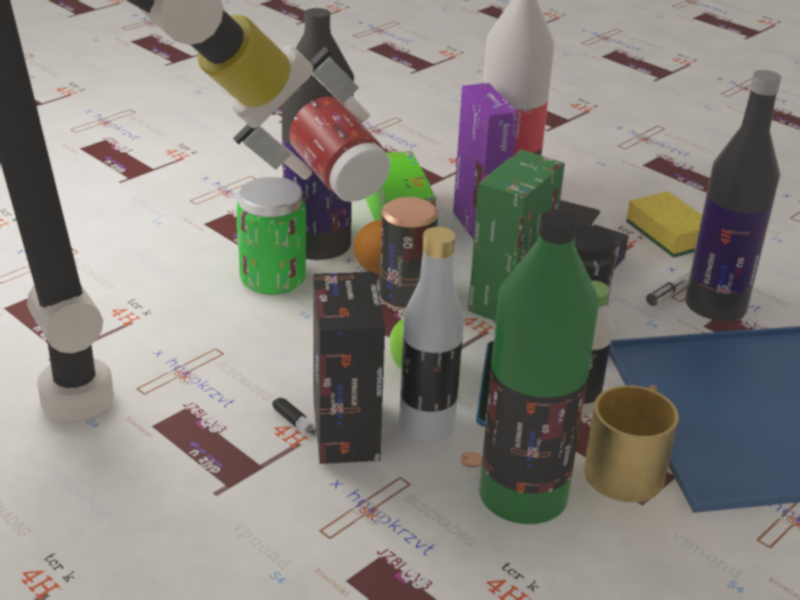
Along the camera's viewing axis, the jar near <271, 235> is 1.40 meters out.
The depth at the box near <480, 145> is 1.50 meters.
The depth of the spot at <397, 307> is 1.43 meters.
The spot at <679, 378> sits 1.33 meters from the camera.
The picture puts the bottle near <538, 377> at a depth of 1.04 meters.
